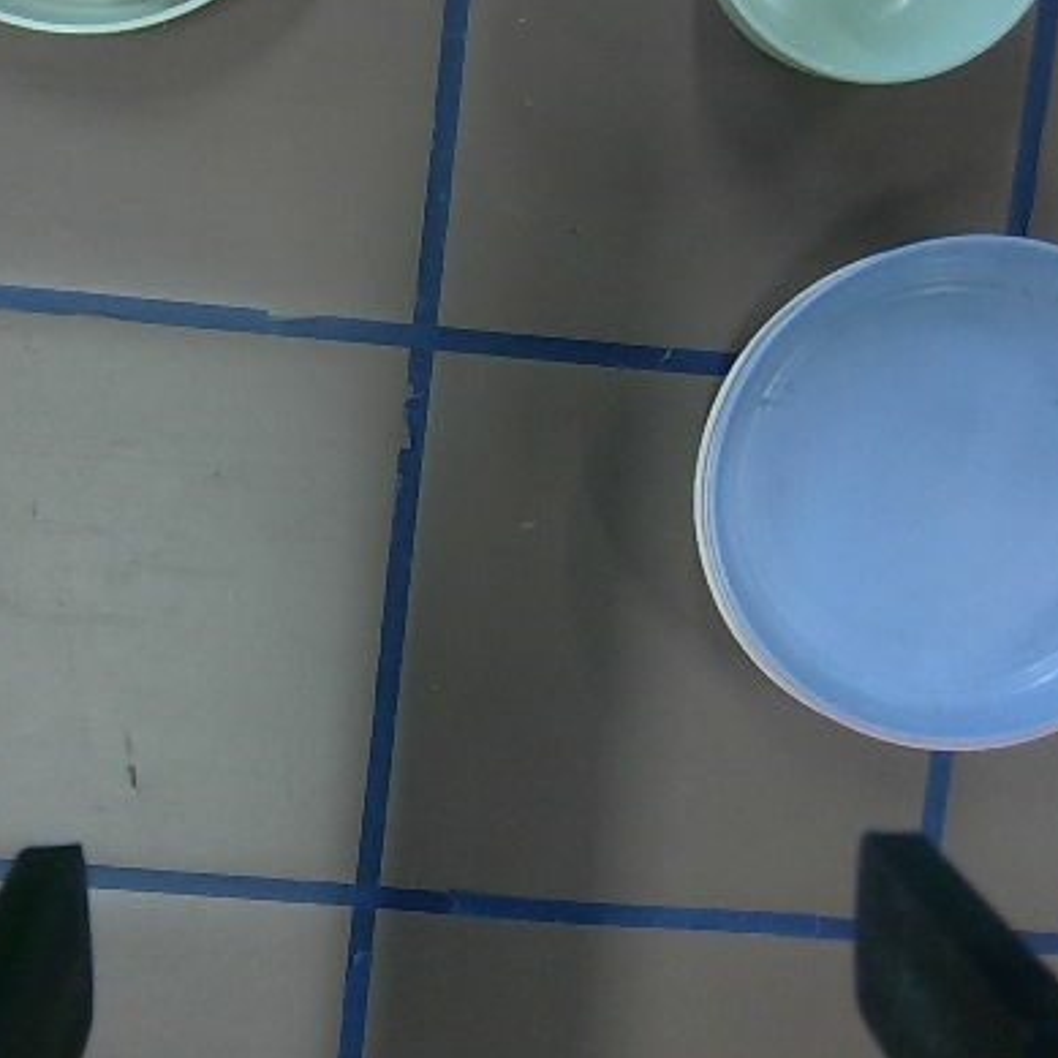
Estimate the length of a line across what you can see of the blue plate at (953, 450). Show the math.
Actual size ≈ 20.2 cm
Opposite edges: (961, 237), (961, 746)
Size in pixels = 746 - 237 = 509 px
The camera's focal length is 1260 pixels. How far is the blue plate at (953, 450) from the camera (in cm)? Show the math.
Depth = focal length × actual size / size in pixels = 1260 × 20.2 / 509 = 50.0 cm
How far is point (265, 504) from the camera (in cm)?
52.0
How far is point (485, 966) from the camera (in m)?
0.540
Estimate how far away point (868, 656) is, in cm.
52.2
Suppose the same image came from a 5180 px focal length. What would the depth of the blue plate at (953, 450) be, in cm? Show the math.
Depth = focal length × actual size / size in pixels = 5180 × 20.2 / 509 = 205.6 cm
